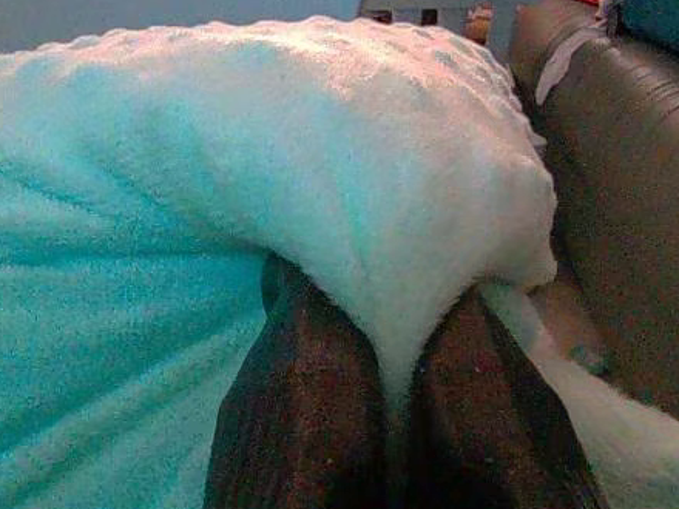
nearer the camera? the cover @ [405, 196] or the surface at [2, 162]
The cover @ [405, 196]

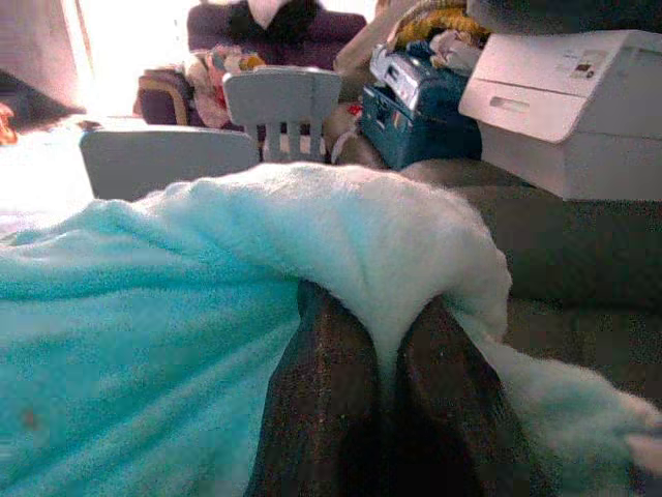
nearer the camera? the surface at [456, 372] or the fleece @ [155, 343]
The surface at [456, 372]

